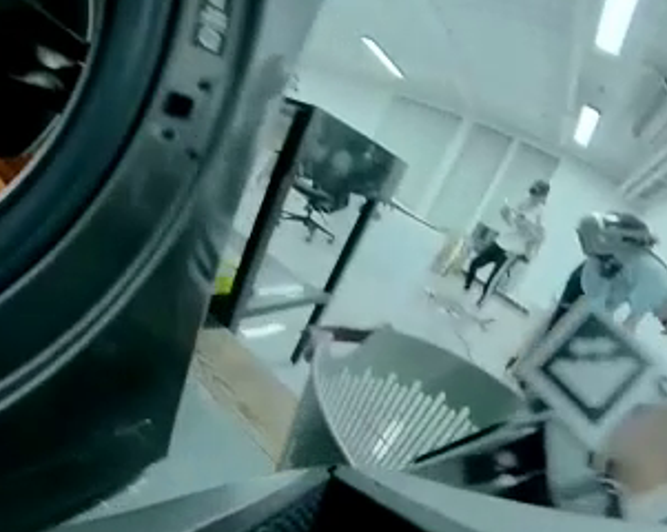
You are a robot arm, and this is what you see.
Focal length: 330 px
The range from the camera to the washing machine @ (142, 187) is 8.2 inches.
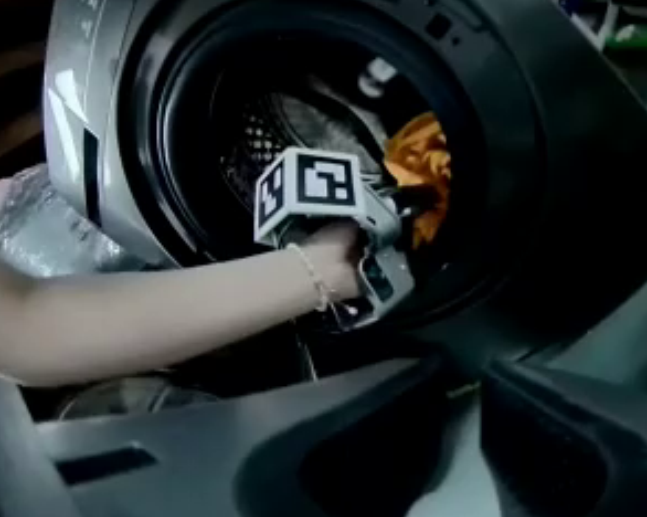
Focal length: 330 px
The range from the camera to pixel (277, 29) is 10.7 inches.
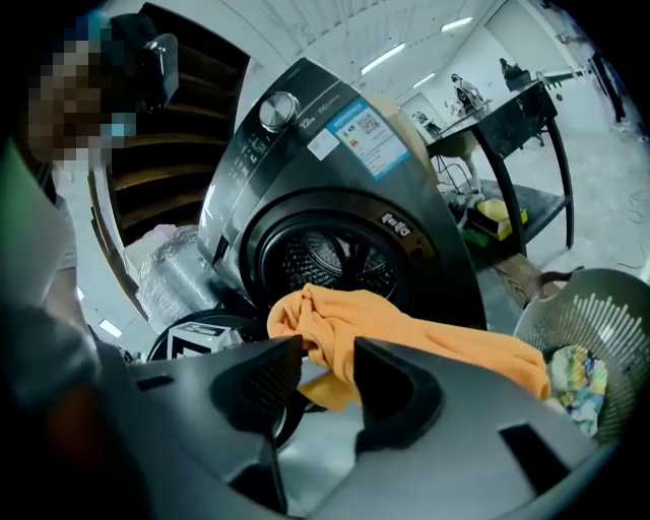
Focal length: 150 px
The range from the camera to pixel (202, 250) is 16.2 inches.
